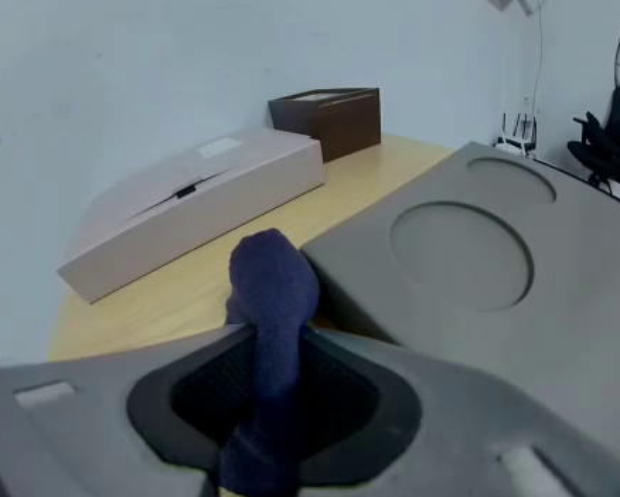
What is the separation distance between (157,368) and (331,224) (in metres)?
0.186

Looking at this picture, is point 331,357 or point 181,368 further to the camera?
point 331,357

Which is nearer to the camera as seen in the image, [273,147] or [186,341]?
[186,341]

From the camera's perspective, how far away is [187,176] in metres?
0.212

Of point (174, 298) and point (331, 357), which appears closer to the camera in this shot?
point (331, 357)

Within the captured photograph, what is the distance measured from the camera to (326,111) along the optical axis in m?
0.266

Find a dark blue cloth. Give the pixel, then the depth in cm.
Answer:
(271, 332), 10.0 cm

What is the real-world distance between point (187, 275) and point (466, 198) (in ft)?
0.786

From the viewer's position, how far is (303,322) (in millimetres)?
106

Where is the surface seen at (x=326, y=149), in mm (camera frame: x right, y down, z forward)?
(28, -151, 306)

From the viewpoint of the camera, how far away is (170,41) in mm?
220

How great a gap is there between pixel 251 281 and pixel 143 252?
5.95 inches

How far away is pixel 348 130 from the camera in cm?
30.5

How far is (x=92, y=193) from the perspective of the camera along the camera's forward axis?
278 millimetres

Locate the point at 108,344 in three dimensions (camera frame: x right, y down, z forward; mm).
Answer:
(-169, 90, 130)

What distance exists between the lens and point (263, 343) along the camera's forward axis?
0.098 metres

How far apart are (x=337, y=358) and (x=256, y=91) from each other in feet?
1.539

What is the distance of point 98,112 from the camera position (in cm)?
21.6
